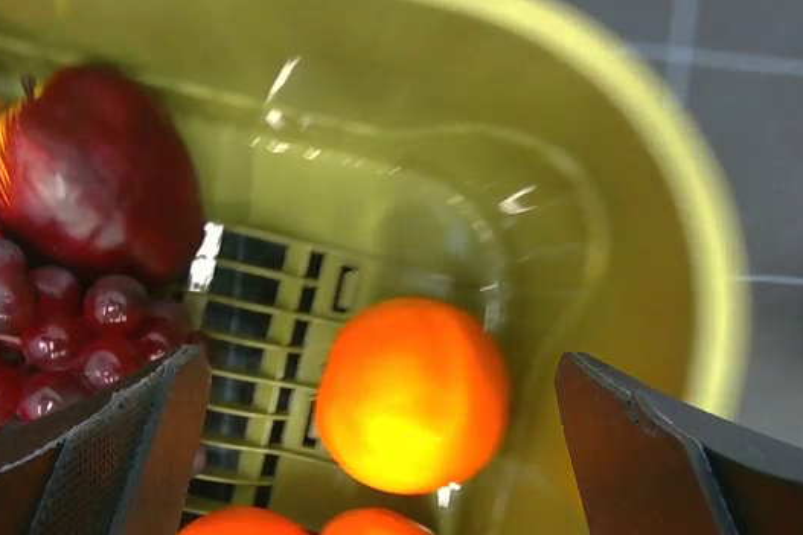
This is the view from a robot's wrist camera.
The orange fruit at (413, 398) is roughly 3 in across.
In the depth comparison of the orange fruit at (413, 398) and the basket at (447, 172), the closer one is the orange fruit.
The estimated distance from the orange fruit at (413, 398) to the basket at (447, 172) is 4 in.
